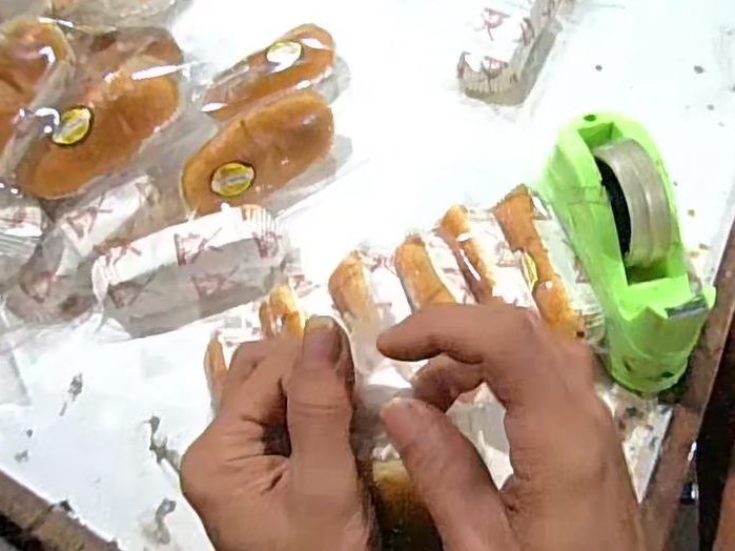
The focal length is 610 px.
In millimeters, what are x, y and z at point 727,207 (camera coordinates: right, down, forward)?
(321, -60, 507)

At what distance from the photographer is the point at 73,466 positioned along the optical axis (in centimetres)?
49.3

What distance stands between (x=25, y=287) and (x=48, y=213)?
6.1 cm

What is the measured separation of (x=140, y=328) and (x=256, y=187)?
0.148 metres

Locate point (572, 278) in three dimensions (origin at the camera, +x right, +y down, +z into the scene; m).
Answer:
(0.156, 0.002, 0.447)

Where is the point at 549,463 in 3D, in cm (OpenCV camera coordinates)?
(5.3, 5.4, 17.6)

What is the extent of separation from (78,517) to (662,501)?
16.23 inches

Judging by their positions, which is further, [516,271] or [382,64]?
[382,64]

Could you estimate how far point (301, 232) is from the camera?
21.27 inches

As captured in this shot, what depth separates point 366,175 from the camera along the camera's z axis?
57.5 cm

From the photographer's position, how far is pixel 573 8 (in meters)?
0.630

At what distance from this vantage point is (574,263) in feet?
1.486

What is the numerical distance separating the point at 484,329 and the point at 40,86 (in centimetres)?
48.1

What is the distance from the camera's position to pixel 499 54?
56.1cm

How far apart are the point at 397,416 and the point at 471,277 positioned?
24.5cm

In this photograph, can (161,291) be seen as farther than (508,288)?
Yes

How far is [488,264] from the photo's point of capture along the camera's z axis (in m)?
0.450

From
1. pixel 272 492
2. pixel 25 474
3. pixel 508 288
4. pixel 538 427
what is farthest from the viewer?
pixel 25 474

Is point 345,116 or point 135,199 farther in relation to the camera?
point 345,116

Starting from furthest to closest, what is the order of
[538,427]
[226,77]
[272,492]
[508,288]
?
[226,77], [508,288], [272,492], [538,427]

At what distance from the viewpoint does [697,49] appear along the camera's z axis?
594 millimetres

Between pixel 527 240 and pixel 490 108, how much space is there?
18.3cm

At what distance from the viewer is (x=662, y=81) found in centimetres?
58.2
